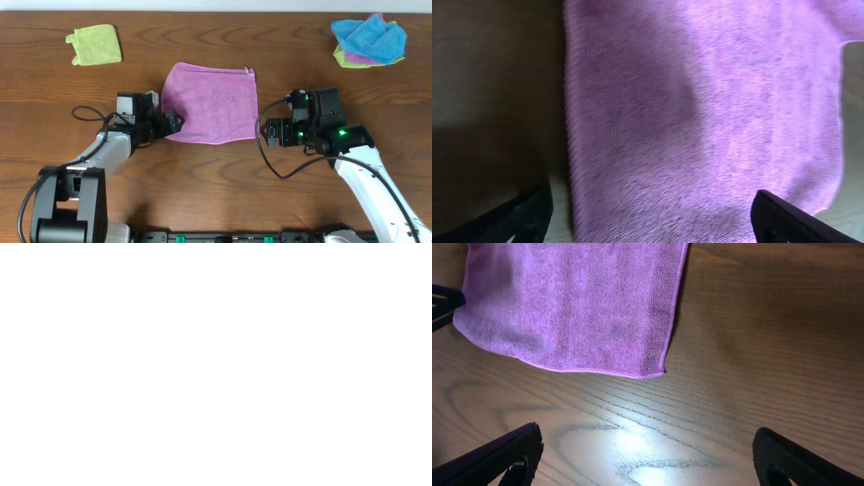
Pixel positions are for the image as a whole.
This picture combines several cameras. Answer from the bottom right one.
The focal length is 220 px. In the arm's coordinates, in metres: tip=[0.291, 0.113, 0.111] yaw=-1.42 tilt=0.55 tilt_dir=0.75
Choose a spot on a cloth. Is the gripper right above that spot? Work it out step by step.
Cloth: pixel (573, 303)
Where the gripper would land: (687, 402)
Gap right in the picture ≈ -0.131 m
Gap up in the picture ≈ 0.105 m
Picture right, in the arm's axes = (cos(yaw), sin(yaw)) = (cos(-1.42), sin(-1.42)) = (0.150, -0.989)
Picture up, in the arm's axes = (-sin(yaw), cos(yaw)) = (0.989, 0.150)
Move = gap right * picture right + gap up * picture up = -0.131 * (0.150, -0.989) + 0.105 * (0.989, 0.150) = (0.084, 0.145) m
New position = tip + move = (0.291, 0.113) + (0.084, 0.145) = (0.375, 0.258) m
Distance to move = sqrt(0.084^2 + 0.145^2) = 0.168 m
Lined up (within 0.02 m)? 0.168 >= 0.02, so no
